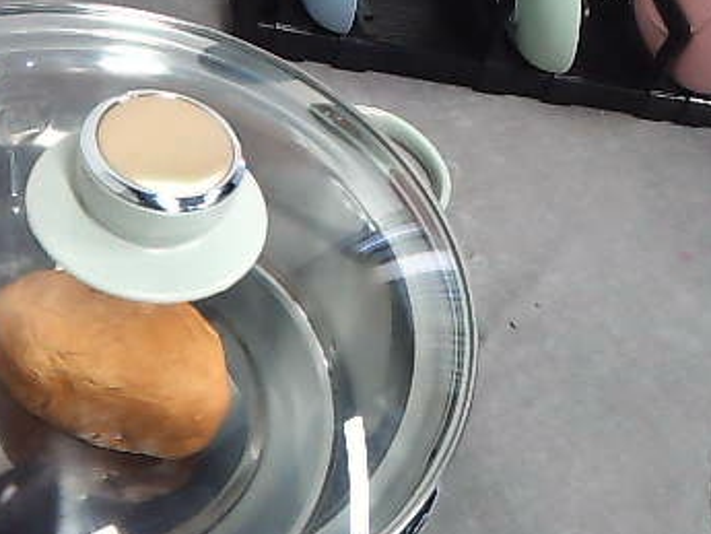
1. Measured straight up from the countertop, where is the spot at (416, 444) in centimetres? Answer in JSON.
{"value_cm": 13.1}
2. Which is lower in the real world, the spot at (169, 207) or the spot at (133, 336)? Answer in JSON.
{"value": "spot at (133, 336)"}
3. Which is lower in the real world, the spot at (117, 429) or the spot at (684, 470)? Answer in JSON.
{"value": "spot at (684, 470)"}
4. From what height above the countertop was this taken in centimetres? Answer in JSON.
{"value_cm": 39.4}
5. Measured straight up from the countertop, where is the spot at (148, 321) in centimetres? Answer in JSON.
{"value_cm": 10.6}
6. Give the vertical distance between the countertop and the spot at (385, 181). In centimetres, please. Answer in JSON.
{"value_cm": 13.3}
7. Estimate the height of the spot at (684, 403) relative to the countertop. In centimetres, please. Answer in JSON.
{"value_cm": 0.0}
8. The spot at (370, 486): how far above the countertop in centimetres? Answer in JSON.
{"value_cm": 13.0}
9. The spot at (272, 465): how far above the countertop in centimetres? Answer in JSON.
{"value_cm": 3.3}
